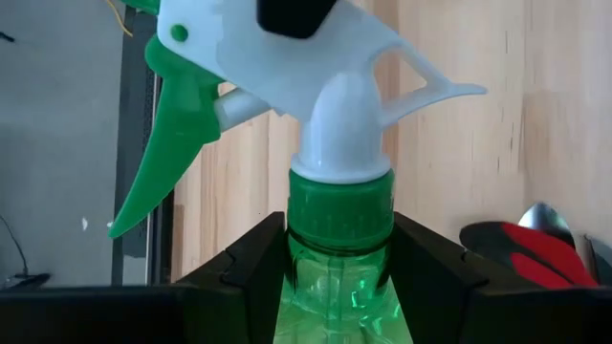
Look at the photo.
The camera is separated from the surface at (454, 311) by 63 millimetres.
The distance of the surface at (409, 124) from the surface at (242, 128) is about 191 millimetres.
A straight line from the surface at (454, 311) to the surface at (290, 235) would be 45 millimetres long.
